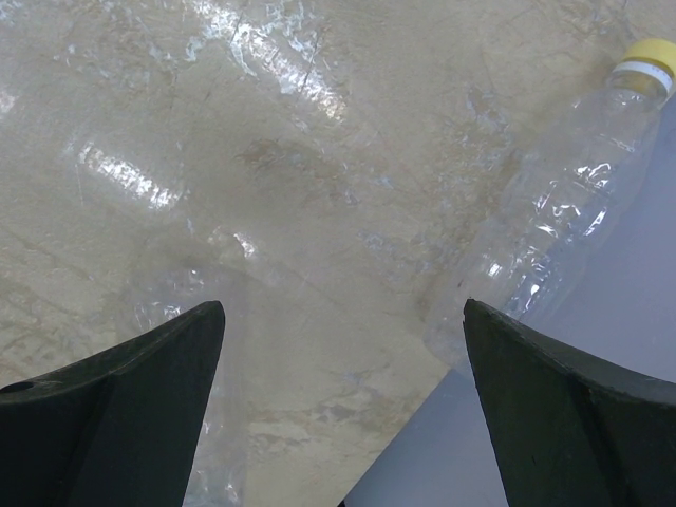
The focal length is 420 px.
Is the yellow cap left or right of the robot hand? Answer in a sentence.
The side of the gripper that the yellow cap is on is the right.
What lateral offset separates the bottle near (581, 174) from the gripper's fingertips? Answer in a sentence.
In the left-right direction, the bottle near (581, 174) is displaced from the claw by 0.125 m right.
